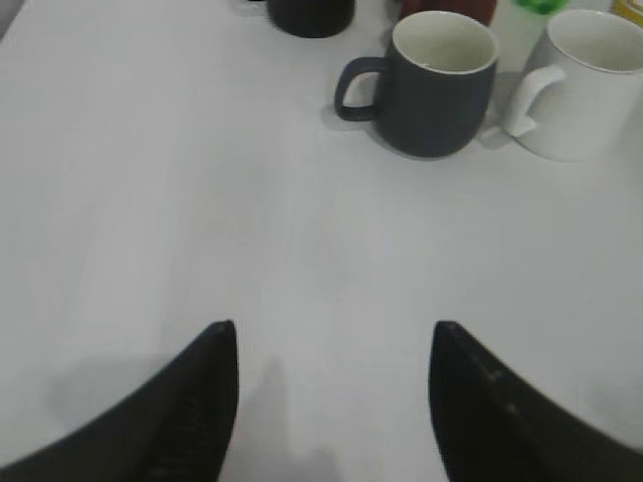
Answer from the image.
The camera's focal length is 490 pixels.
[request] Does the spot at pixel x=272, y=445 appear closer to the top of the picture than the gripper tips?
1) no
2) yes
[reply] 1) no
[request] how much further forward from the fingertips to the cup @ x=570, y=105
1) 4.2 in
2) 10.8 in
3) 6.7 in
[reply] 2) 10.8 in
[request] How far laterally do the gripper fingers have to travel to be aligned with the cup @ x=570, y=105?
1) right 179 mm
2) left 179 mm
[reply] 1) right 179 mm
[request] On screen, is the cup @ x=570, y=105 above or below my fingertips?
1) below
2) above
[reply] 2) above
